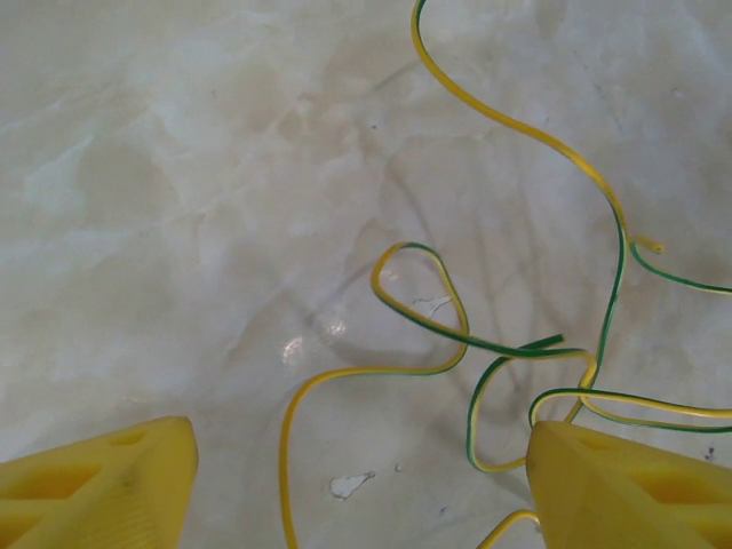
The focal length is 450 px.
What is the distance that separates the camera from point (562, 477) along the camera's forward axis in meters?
0.080

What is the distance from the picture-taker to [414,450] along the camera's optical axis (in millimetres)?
122

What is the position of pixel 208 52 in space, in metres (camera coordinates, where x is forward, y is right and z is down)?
(0.132, -0.044, -0.067)

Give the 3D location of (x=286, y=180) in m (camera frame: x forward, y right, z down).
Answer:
(0.130, -0.021, -0.028)

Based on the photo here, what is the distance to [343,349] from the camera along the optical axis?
12.3 cm

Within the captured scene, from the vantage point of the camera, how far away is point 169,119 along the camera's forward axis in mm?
124

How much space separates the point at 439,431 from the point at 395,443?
0.013 m

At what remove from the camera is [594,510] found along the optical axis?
0.070 meters

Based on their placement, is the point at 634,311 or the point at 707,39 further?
the point at 707,39

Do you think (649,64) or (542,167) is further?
(649,64)

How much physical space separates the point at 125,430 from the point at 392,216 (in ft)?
0.293

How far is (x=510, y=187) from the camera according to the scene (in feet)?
0.496

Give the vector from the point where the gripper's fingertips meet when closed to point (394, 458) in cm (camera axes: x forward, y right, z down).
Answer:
(2.6, 0.9, 1.4)

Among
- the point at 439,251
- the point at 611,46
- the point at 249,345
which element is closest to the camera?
the point at 249,345

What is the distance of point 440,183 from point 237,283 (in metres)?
0.071

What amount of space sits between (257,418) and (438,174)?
91 mm

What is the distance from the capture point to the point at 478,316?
0.137 m

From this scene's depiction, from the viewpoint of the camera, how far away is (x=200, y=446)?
0.108 meters

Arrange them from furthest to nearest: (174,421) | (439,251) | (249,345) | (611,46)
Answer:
(611,46) > (439,251) > (249,345) > (174,421)

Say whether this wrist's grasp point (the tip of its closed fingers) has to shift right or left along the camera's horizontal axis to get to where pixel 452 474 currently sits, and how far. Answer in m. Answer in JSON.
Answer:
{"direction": "right", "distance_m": 0.025}

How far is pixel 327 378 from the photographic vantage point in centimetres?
12.0

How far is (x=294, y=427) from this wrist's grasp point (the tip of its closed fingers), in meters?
0.027

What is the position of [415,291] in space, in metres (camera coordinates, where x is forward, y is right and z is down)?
(0.133, 0.017, 0.004)

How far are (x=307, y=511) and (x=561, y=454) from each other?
0.063 metres

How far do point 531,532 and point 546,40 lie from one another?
0.172 meters

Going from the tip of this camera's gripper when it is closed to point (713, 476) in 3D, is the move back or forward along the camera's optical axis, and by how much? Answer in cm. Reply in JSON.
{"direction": "back", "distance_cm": 2.6}

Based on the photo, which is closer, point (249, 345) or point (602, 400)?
point (249, 345)
